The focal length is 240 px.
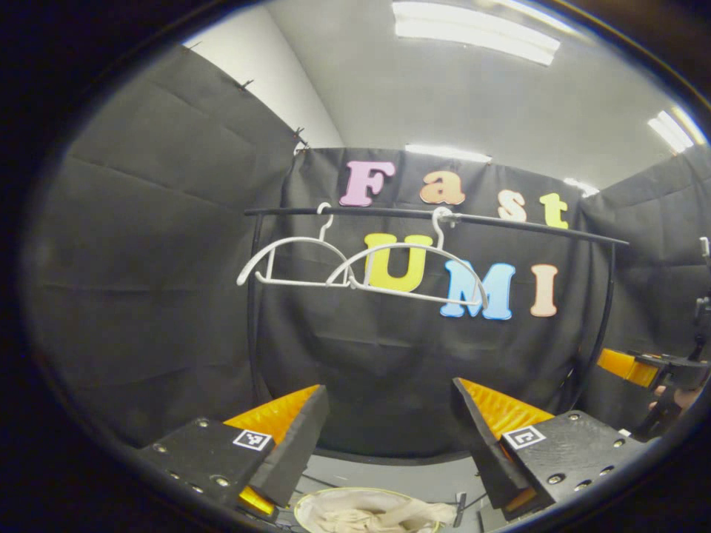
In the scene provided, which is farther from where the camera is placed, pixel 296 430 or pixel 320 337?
pixel 320 337

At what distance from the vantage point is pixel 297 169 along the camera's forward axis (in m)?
0.904

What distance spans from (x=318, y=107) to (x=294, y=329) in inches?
65.23

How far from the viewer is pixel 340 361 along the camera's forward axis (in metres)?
0.793

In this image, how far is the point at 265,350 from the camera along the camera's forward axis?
31.35 inches

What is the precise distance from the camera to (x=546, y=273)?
670mm

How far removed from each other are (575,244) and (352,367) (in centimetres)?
104.0

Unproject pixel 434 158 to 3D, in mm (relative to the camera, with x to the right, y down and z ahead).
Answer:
(287, -475, 779)

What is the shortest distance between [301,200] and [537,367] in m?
1.176

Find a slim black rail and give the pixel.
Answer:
(385,212)

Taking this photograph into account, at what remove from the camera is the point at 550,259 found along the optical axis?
67.5 centimetres

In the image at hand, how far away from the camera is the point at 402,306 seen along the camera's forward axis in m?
0.791

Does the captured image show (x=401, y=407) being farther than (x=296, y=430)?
Yes

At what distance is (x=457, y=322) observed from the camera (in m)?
0.763

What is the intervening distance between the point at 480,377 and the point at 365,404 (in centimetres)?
45.5

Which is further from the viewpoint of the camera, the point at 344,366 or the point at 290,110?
the point at 290,110

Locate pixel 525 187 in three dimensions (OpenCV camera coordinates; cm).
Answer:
(66.4, -36.8, 71.5)

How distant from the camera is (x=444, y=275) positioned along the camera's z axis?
2.507 ft
